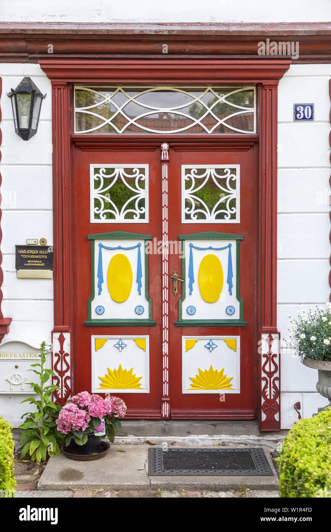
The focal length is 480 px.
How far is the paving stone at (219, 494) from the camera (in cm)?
366.5
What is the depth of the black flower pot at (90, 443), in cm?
413.7
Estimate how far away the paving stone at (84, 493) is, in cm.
361.9
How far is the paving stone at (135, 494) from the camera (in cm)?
365.0
